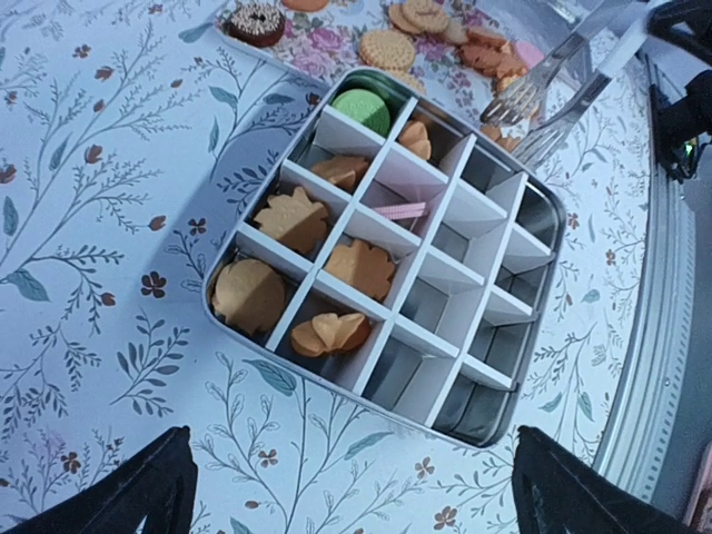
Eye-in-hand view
Input: Which direction should the pink cookie at (x=530, y=55) be nudged, left or right, to bring it sideways toward the chocolate donut at (x=256, y=25) in the picture?
Output: left
Input: Cropping steadily from the right border, which object starts losing pixels first: the pink cookie at (x=530, y=55) or the chocolate donut at (x=256, y=25)?
Output: the pink cookie
